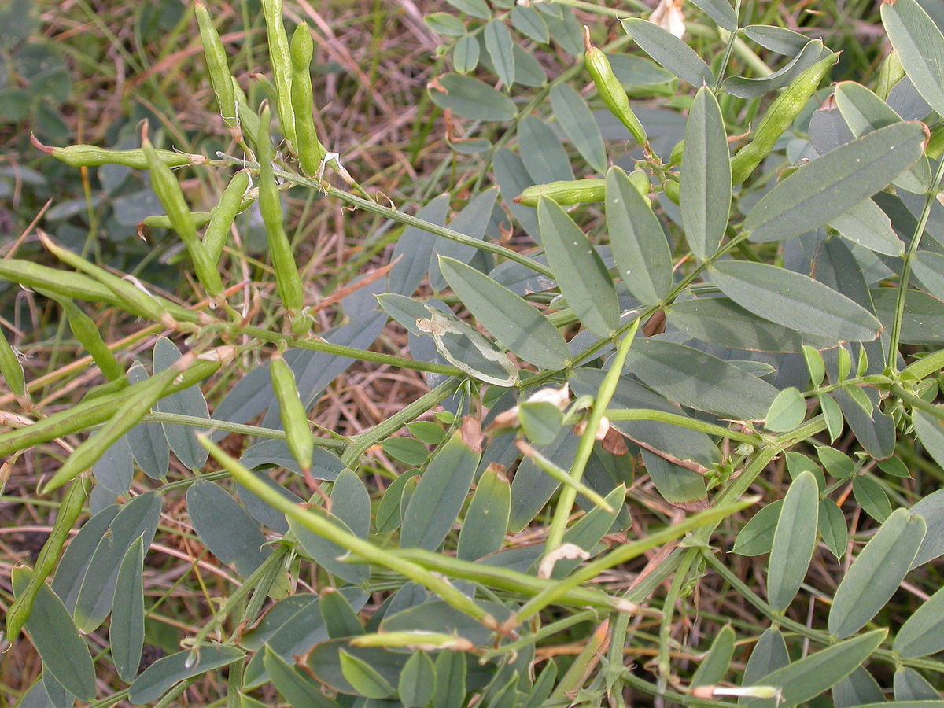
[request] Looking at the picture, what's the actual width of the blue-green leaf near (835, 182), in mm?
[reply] Maybe 11 mm.
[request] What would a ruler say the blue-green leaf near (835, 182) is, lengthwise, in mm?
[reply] 38 mm.
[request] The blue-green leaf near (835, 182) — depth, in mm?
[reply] About 197 mm from the camera.
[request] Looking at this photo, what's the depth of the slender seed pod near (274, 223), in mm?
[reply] Maybe 181 mm.
